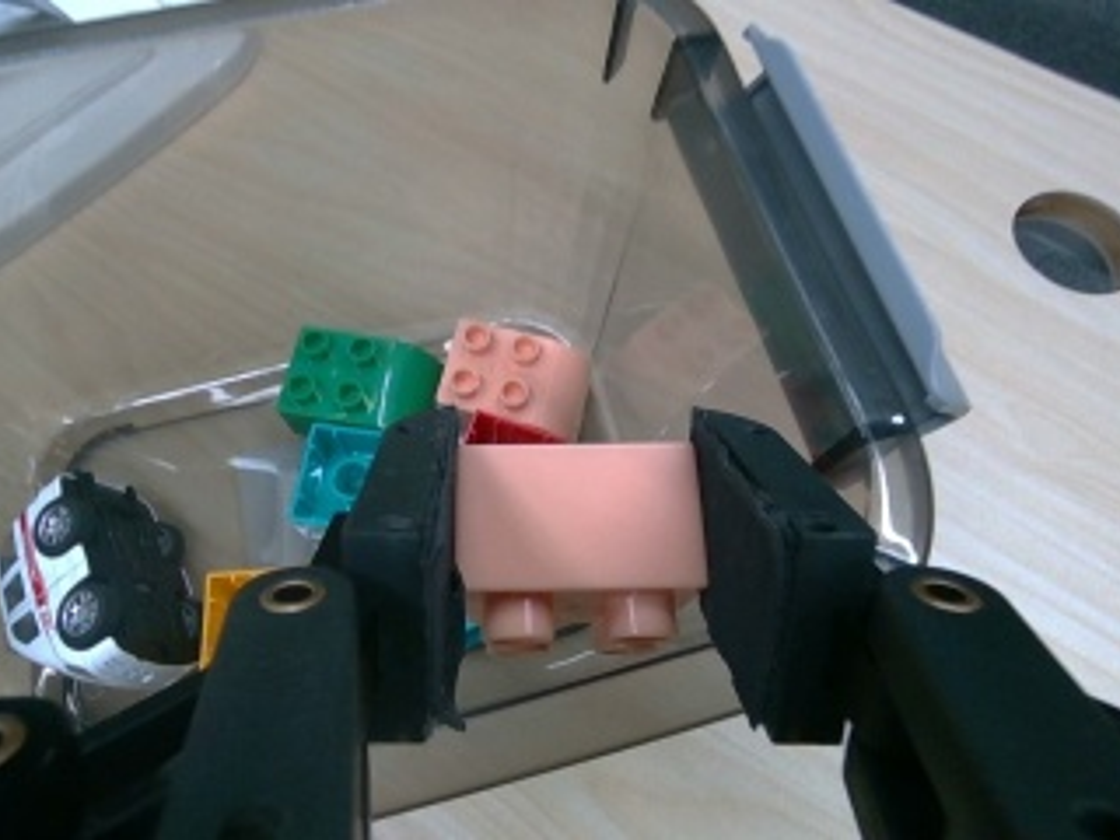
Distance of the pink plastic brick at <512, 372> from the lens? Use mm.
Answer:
Maybe 245 millimeters.
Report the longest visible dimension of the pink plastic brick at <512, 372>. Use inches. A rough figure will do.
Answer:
2 inches, roughly.
